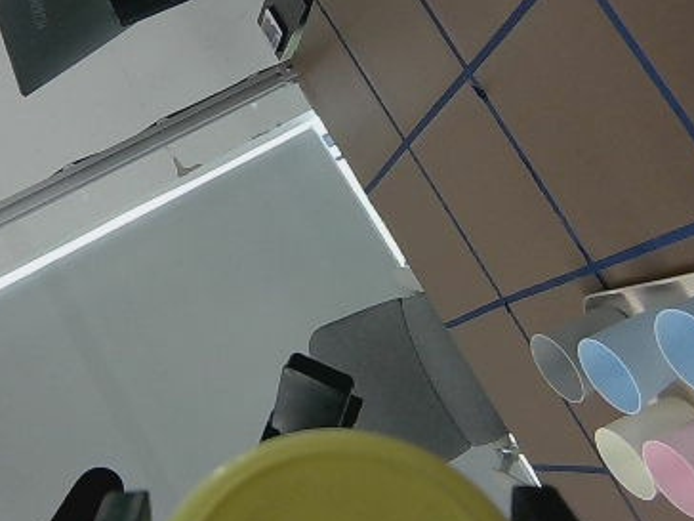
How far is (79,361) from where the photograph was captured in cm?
246.2

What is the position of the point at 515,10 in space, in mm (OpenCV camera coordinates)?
(154, -229, 817)

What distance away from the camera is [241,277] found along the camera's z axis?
2.62m

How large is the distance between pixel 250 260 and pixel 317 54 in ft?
4.63

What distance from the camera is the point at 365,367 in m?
2.11

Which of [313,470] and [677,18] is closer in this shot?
[313,470]

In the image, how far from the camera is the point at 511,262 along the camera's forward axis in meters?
1.08

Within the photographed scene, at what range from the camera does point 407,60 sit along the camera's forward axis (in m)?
1.05

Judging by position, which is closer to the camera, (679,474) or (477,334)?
(679,474)

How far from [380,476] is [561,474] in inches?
47.36

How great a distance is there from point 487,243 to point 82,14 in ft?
2.04

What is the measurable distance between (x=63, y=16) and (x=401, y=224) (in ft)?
1.85

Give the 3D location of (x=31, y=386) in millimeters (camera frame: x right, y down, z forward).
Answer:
(-874, 351, 2416)

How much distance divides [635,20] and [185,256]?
203.2 cm

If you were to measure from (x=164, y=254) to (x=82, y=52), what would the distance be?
133.5cm

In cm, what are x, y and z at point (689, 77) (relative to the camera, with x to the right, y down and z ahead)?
(25.2, -13.6, 67.5)

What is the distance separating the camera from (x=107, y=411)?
96.78 inches

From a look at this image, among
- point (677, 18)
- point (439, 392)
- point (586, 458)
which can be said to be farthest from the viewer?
point (439, 392)

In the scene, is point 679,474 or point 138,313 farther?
point 138,313

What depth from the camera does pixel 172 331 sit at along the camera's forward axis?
8.350ft

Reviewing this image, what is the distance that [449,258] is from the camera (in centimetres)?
123.6

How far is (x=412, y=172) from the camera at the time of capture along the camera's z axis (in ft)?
3.94

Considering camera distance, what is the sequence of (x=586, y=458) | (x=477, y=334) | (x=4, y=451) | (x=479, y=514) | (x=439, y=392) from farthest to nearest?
(x=4, y=451) > (x=439, y=392) > (x=477, y=334) > (x=586, y=458) > (x=479, y=514)
